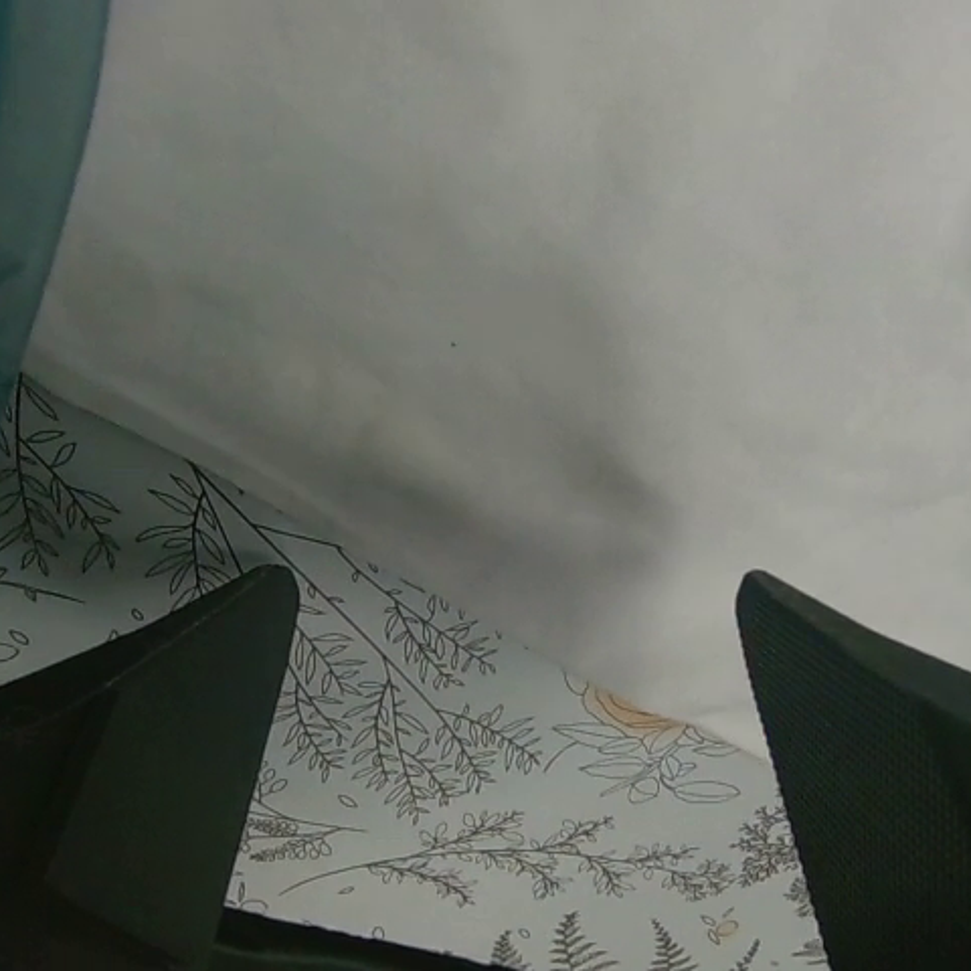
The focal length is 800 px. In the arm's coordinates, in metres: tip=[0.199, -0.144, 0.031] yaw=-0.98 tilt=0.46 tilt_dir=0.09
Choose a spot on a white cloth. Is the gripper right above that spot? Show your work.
White cloth: at (601, 308)
Where the gripper would land: (491, 544)
Gap right in the image ≈ 0.021 m
Gap up in the image ≈ 0.049 m
Image right, in the arm's axes = (cos(yaw), sin(yaw)) = (cos(-0.98), sin(-0.98)) = (0.557, -0.830)
Image up, in the arm's axes = (-sin(yaw), cos(yaw)) = (0.830, 0.557)
Move = gap right · image right + gap up · image up = 0.021 · (0.557, -0.830) + 0.049 · (0.830, 0.557) = (0.052, 0.010) m
New position = tip + move = (0.199, -0.144) + (0.052, 0.010) = (0.251, -0.134) m
Length of the move = √(0.052² + 0.010²) = 0.053 m
Lined up (within 0.02 m)? 0.053 ≥ 0.02, so no
